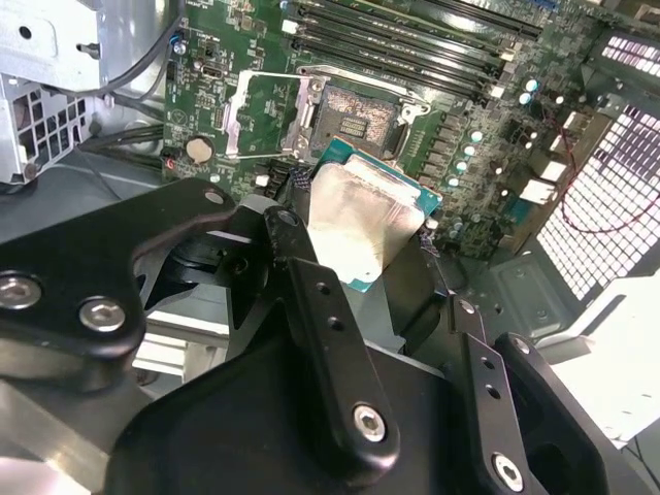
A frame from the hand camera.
**Question:** How far into the scene is the cpu cover at 262,111, counting from the camera? In millimeters, please. Answer in JSON.
**Answer:** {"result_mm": 311}

**Question:** Which is the closer of the two, the point at 339,196 or the point at 77,88? Answer in JSON.
**Answer:** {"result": "point at 339,196"}

**Question:** Need depth of the point at 371,420 from the camera. In millimeters, please. Answer in JSON.
**Answer:** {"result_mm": 63}

**Question:** For the log: distance between the point at 371,420 and the cpu cover at 262,111? In millimeters, please. Answer in JSON.
**Answer:** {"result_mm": 285}

